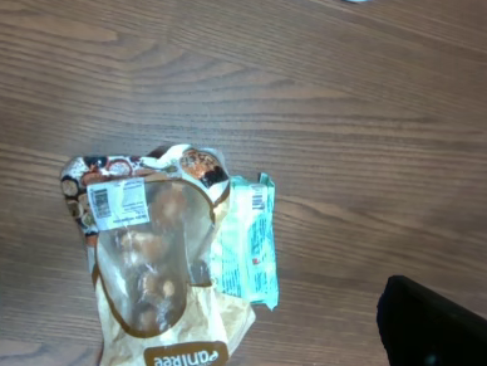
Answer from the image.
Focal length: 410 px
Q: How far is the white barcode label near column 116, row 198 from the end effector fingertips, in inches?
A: 9.9 inches
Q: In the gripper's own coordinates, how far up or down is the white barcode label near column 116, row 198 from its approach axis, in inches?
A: 4.5 inches down
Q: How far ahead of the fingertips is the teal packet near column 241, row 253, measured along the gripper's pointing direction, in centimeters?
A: 22.3 centimeters
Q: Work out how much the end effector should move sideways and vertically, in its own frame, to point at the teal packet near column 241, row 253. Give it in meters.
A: 0.052 meters right, then 0.179 meters down
